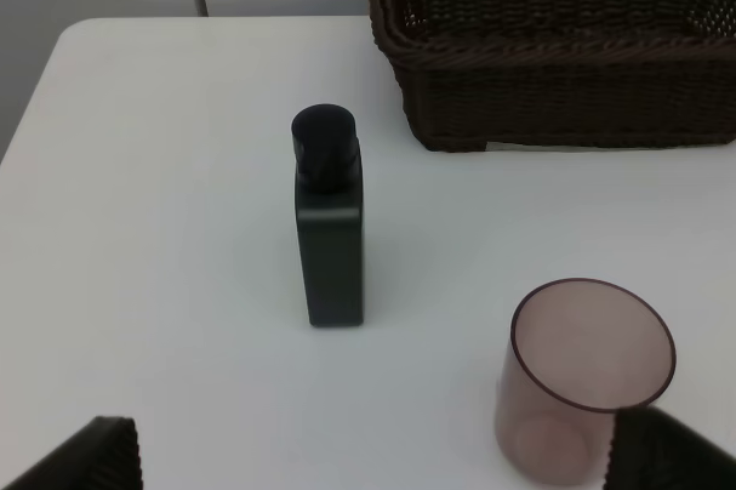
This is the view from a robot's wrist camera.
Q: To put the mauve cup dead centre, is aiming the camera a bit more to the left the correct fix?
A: no
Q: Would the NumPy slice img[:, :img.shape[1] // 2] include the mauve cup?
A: no
